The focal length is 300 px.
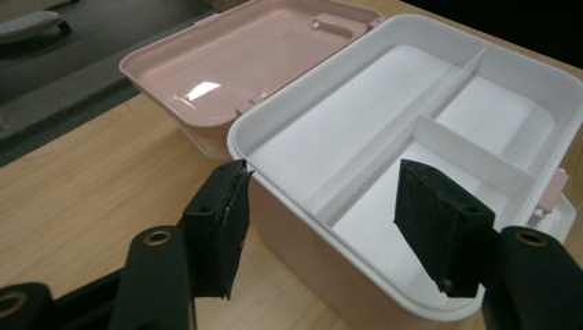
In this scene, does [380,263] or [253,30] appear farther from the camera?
[253,30]

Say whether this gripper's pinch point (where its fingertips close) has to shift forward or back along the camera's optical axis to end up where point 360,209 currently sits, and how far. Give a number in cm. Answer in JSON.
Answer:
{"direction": "forward", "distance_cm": 6.5}

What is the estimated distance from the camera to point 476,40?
0.24 meters

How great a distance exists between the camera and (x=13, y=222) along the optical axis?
0.28 m

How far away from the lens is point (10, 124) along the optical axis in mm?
1131

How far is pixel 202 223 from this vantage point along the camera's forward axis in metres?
0.07

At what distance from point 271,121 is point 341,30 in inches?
6.60

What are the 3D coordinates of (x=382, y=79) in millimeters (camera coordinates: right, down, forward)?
(76, -72, 249)

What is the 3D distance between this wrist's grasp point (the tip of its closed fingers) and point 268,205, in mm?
71

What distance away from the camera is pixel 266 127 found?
8.08 inches

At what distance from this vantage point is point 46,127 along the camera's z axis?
112.5 centimetres

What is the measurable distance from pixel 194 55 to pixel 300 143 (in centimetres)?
17.3

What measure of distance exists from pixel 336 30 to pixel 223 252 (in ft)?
0.99

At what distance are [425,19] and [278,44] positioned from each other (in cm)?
14.3

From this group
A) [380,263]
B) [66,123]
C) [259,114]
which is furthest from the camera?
[66,123]

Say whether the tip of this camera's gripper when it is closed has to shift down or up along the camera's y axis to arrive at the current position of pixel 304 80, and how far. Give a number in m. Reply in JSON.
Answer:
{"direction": "up", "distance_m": 0.068}

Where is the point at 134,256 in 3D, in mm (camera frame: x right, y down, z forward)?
(-32, 19, 60)

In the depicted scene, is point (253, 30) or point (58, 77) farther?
point (58, 77)

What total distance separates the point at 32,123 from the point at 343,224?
142.0 cm

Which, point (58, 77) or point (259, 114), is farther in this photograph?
point (58, 77)

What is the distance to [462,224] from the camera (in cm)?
6.8

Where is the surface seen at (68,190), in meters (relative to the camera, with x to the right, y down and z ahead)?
(-0.231, 0.026, 0.305)

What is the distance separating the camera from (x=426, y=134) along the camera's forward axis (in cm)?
20.1

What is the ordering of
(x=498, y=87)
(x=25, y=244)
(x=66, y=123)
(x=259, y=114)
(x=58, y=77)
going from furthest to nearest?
(x=58, y=77) > (x=66, y=123) > (x=25, y=244) > (x=498, y=87) > (x=259, y=114)

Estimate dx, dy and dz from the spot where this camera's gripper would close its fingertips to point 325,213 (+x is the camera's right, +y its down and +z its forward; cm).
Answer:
(1.0, 2.1, 5.9)

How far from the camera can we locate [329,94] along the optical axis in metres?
0.24

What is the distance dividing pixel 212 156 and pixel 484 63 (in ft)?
0.77
